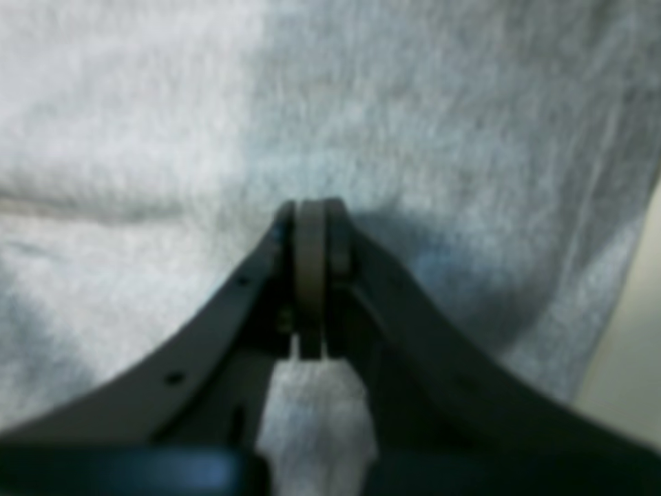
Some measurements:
[INFO] camera-to-point at (x=9, y=107) distance: 5.1 inches
[INFO] camera-to-point at (x=32, y=111) distance: 5.1 inches
[INFO] camera-to-point at (x=655, y=395) distance: 5.5 inches
[INFO] camera-to-point at (x=5, y=29) distance: 5.1 inches
[INFO] camera-to-point at (x=117, y=195) distance: 5.2 inches
[INFO] camera-to-point at (x=549, y=153) distance: 5.4 inches
[INFO] straight-line distance the point at (x=32, y=111) to the point at (x=9, y=107): 0.3 inches
